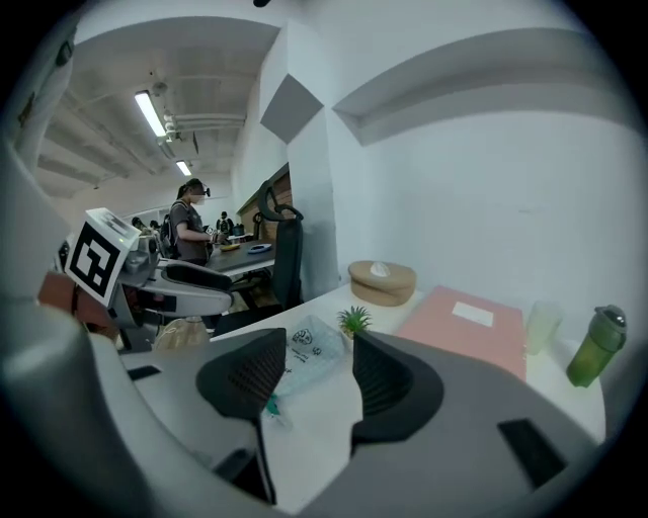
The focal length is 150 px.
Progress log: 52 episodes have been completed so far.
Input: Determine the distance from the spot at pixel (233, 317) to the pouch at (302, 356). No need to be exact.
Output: Looks like 77 cm.
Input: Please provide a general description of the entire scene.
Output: The photo shows an indoor room with white walls, viewed through a wide-angle lens with a gripper's dark fingers in the foreground. A white table holds several items, including a round brown container, a small green plant and a flat pink item. In the background, a person wearing a backpack stands near another table beneath ceiling lights.
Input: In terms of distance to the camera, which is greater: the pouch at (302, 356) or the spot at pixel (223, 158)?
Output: It would be the spot at pixel (223, 158).
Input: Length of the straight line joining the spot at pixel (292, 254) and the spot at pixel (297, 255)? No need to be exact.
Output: 4 cm or so.
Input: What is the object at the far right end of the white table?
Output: It is a green bottle with a dark lid.
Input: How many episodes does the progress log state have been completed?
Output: The progress log states that 52 episodes have been completed.
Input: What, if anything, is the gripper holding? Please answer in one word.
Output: Nothing
